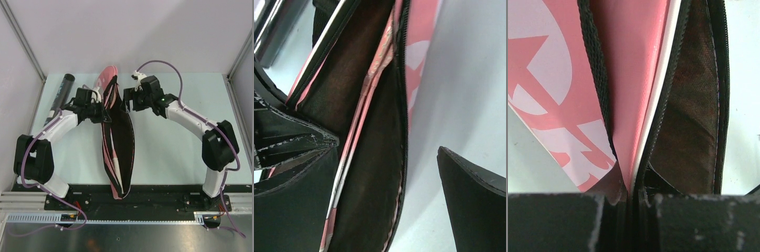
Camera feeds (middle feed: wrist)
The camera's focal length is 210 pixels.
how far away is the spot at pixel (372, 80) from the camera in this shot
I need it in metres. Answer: 0.200
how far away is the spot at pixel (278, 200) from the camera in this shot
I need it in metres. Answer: 0.072
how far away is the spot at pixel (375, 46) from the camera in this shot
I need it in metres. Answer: 0.188
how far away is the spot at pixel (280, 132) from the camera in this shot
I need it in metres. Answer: 0.185
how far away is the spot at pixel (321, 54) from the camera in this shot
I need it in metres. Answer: 0.170
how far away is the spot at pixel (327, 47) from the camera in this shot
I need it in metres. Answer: 0.169
